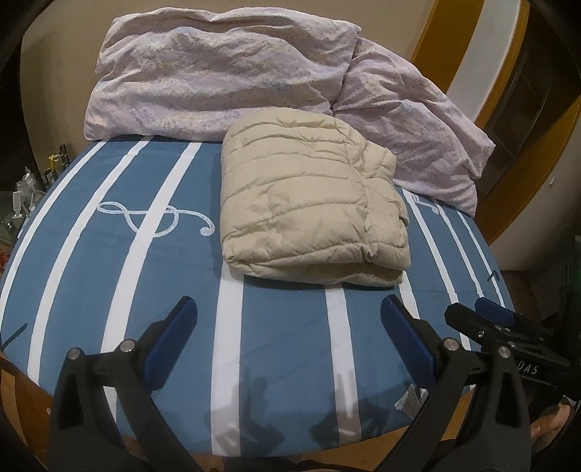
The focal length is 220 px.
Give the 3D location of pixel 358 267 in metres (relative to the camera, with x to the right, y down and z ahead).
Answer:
(0.085, 0.034, 0.259)

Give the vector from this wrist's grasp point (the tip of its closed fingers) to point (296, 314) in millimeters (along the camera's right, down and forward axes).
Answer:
(10, 46, 103)

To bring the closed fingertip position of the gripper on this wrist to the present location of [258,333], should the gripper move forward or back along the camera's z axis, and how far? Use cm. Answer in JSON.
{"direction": "forward", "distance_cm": 7.8}

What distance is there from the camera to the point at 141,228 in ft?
0.827

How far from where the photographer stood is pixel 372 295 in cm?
27.4

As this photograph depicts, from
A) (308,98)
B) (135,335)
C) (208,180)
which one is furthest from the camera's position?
(308,98)

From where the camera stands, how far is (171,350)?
76 mm

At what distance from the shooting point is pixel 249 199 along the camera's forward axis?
0.244 meters

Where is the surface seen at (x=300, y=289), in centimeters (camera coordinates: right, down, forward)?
(1.5, 5.8, 25.6)

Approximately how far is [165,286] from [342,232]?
0.194m

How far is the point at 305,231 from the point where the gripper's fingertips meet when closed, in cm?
9.9

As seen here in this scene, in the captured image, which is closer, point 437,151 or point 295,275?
point 295,275

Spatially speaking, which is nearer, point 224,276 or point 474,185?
point 224,276

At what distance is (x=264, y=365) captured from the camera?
18.7 centimetres

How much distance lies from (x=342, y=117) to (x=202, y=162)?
33.1cm

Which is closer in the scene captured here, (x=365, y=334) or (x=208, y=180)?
(x=365, y=334)

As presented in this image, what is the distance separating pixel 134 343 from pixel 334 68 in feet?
1.841

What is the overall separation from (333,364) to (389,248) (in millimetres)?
142

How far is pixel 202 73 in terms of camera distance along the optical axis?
1.192 feet

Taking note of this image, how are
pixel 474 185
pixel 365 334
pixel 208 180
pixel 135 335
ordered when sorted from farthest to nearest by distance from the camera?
pixel 474 185 > pixel 208 180 > pixel 365 334 > pixel 135 335

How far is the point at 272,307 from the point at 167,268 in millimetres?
126

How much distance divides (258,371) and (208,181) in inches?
11.29

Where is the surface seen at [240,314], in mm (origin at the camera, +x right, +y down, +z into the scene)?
(-48, 77, 218)

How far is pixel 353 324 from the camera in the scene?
239mm

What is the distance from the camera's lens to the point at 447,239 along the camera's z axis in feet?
1.368

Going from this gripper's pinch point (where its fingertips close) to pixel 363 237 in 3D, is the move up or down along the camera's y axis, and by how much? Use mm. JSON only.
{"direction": "up", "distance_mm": 36}

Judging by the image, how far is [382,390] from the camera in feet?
0.613
